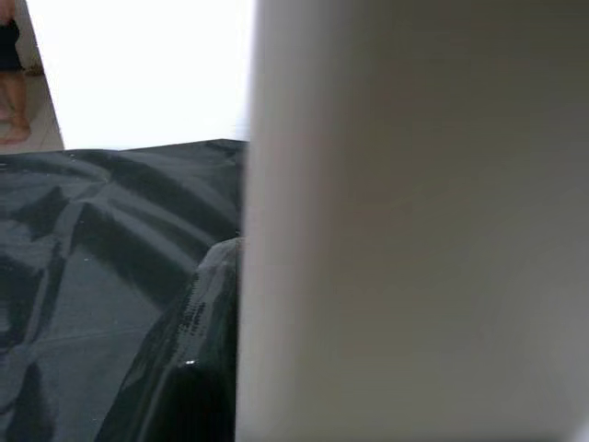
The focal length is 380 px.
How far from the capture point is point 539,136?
0.054 metres

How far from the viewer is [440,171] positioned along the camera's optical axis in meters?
0.057

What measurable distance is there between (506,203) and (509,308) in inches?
0.70

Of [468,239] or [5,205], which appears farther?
[5,205]

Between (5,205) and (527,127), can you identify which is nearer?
(527,127)

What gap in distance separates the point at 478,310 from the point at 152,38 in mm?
401

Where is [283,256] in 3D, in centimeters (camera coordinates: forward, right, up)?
(6.9, -0.3, -0.7)

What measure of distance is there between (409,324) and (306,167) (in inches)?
1.29

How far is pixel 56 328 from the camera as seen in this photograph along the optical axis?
0.808ft

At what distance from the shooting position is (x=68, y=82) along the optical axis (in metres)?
0.357

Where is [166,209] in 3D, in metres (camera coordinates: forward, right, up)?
(0.368, -0.130, 0.009)

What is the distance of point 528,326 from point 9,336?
29.2 cm

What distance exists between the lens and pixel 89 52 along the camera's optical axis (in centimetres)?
35.1

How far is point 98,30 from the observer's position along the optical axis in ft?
1.135

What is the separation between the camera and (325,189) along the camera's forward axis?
0.062 metres

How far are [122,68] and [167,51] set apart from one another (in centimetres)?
4.8

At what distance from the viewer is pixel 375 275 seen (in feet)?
0.208

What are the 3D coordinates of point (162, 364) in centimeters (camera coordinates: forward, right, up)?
(6.1, -2.2, -2.4)

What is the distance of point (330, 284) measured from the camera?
0.214 ft

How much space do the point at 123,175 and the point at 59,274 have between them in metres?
0.131

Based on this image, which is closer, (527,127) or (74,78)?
(527,127)
